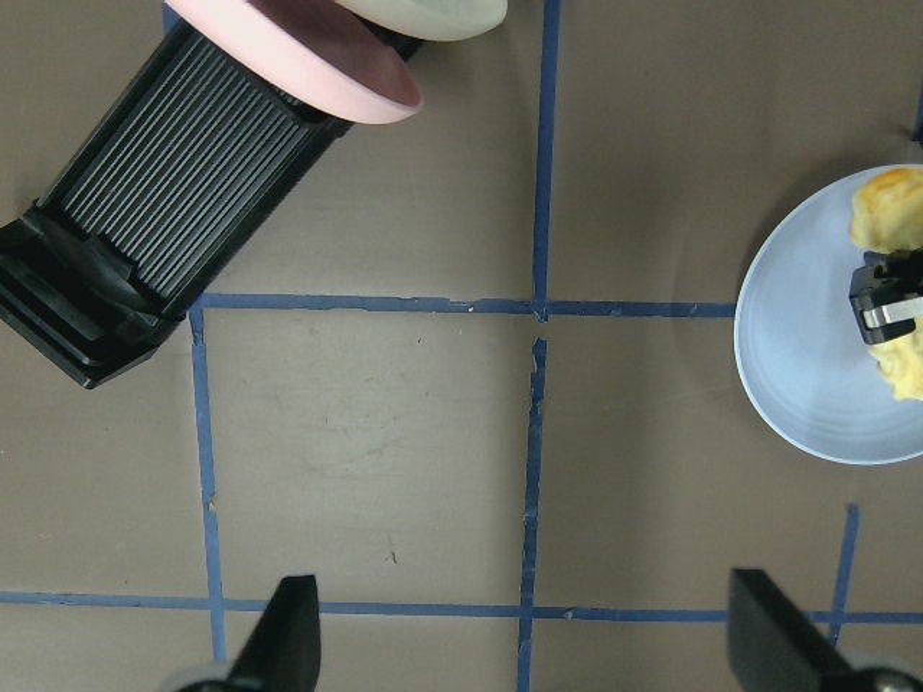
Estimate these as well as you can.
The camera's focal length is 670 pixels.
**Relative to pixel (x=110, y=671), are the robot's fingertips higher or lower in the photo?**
Higher

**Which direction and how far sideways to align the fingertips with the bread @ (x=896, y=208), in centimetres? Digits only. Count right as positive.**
+23.8

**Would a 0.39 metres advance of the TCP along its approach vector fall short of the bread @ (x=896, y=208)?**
No

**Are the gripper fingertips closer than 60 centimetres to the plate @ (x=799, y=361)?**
Yes

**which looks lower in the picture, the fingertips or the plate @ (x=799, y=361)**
The fingertips

